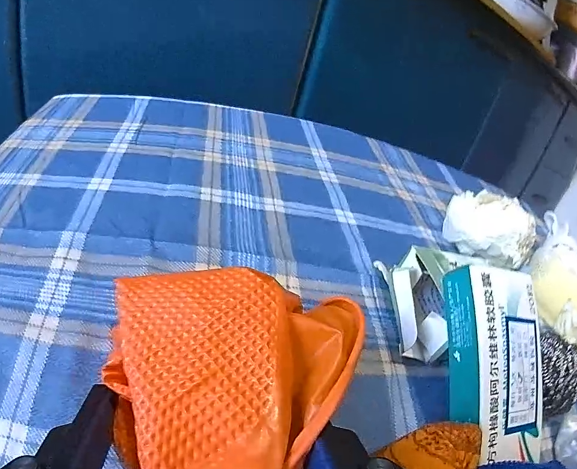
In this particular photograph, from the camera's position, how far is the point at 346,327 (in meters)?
0.11

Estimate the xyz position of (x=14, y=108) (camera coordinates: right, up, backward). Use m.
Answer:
(-0.324, 0.177, -0.353)

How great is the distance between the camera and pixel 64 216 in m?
0.17

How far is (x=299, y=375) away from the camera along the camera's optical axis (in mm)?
98

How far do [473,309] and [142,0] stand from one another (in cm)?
44.4

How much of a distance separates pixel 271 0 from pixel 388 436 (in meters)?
0.48

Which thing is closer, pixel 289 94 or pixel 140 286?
pixel 140 286

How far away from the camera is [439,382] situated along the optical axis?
15.8 centimetres

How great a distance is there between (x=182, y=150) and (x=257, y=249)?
0.11 metres

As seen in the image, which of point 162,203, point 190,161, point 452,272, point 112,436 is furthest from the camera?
point 190,161

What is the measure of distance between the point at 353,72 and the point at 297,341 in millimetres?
528

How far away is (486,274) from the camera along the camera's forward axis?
0.14 meters

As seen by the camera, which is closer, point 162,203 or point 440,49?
point 162,203

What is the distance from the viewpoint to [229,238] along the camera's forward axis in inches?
7.49

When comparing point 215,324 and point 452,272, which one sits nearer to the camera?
point 215,324

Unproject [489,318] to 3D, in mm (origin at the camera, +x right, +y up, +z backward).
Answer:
(82, -29, -130)

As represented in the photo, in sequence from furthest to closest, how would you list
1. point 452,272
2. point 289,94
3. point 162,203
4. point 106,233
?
point 289,94
point 162,203
point 106,233
point 452,272

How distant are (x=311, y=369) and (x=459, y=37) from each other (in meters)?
0.68

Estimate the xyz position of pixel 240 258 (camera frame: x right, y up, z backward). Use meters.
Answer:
(-0.023, -0.012, -0.179)

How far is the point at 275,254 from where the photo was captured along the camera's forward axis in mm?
191

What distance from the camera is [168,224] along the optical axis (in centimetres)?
18.6

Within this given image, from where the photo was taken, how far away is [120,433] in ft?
0.28

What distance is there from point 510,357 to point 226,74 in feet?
1.52
